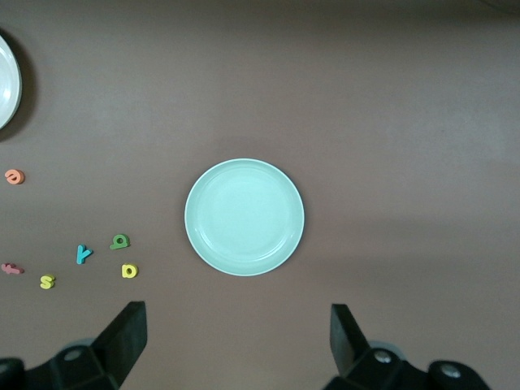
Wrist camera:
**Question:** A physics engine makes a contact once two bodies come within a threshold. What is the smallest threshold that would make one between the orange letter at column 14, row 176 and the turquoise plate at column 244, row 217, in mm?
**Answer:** around 291 millimeters

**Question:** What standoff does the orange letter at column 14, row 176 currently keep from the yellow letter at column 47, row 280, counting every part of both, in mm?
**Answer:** around 166 millimeters

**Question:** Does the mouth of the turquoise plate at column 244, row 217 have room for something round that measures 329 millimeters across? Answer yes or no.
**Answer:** no

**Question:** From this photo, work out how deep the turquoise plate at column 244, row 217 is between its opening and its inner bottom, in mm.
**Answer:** around 16 millimeters

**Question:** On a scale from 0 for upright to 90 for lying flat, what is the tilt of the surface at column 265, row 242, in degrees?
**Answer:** around 89°

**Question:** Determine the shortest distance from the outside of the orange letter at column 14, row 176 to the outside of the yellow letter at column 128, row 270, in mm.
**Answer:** around 226 millimeters

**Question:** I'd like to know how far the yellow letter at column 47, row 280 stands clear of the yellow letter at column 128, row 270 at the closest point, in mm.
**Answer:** around 125 millimeters

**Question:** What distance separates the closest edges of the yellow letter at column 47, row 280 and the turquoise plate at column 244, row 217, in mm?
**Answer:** around 265 millimeters

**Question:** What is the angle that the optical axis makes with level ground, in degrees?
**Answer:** around 83°

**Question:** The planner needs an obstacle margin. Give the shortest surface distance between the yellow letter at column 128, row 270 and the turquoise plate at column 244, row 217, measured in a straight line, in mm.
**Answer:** around 116 millimeters

